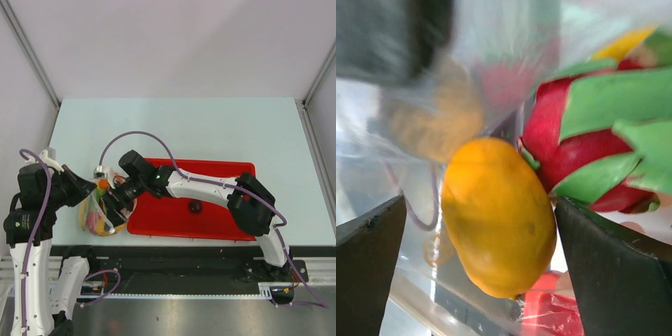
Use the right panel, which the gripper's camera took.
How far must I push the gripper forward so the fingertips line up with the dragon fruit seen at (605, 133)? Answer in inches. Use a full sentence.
Moving straight along its axis, the tool tip reaches the level of the dragon fruit seen at (605, 133) after 0.4 inches.
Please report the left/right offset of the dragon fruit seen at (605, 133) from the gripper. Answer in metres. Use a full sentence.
The horizontal offset in the image from the tool tip to the dragon fruit seen at (605, 133) is 0.059 metres right.
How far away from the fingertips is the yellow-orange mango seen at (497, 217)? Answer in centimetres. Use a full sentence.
Measured at the fingertips, my distance to the yellow-orange mango seen at (497, 217) is 1.8 centimetres.
